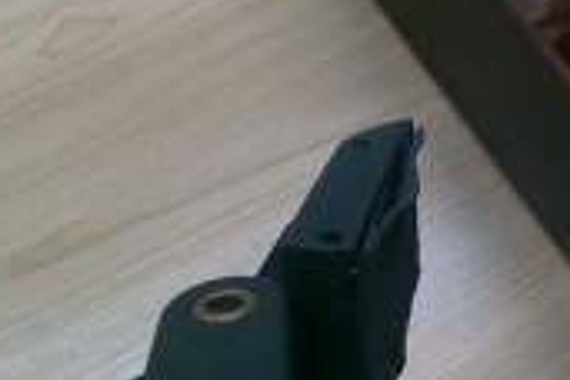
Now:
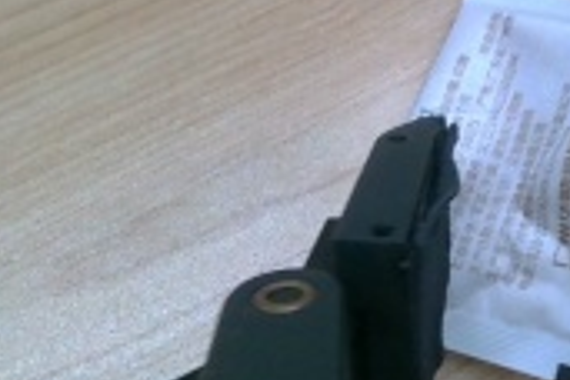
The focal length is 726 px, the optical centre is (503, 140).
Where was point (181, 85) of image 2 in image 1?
[90, 145]
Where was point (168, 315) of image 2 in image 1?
[75, 289]
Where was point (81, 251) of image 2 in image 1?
[21, 253]
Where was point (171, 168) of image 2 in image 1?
[81, 198]
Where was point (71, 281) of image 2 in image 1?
[13, 271]
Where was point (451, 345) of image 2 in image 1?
hidden
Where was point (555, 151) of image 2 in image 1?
hidden
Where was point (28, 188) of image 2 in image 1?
out of view
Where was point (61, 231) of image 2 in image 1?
[8, 241]
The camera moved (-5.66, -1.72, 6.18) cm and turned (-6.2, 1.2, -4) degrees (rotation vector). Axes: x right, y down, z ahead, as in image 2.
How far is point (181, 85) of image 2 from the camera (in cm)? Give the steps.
Same point in image 1: (90, 145)
Lens distortion: small
Corrected for the turn = (90, 145) rotated by (6.2, -1.2, 4) degrees = (70, 36)
Shift in x = 70 − 181 = -111 px
Pixels from centre = 70 − 503 = -433 px
Depth = (focal length × move right − pixels from centre × move ahead) ÷ shift = (726 × (-5.66) − (-433) × 6.18) ÷ (-111) = (-4109.16 − (-2675.94)) ÷ (-111) = -1433.22 ÷ (-111) = 12.9 cm
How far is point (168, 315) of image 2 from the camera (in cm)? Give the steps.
Same point in image 1: (75, 289)
Lens distortion: small
Corrected for the turn = (75, 289) rotated by (6.2, -1.2, 4) degrees = (54, 180)
Shift in y = 180 − 315 = -135 px
Pixels from centre = 180 − 140 = 40 px
Depth = (focal length × move down − pixels from centre × move ahead) ÷ shift = (726 × (-1.72) − 40 × 6.18) ÷ (-135) = (-1248.72 − 247.2) ÷ (-135) = -1495.92 ÷ (-135) = 11.1 cm
